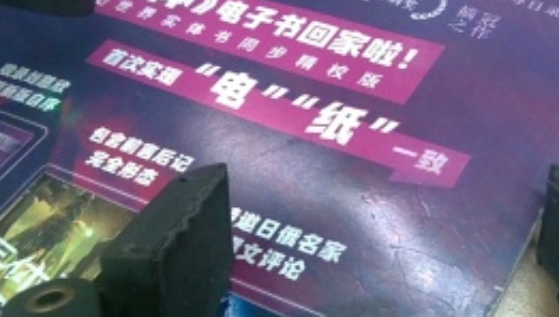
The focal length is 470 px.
> So how far away from us is the spot at pixel (193, 202) in this picture (inches)?
3.1 inches or so.
> So how far away from us is the spot at pixel (43, 127) in this picture (inches)?
5.5 inches or so.
> So how far away from us is the spot at pixel (198, 50) in this picture (inches)?
5.6 inches or so.
> So how far away from us is the spot at pixel (300, 43) in this picture (inches)?
5.3 inches or so.
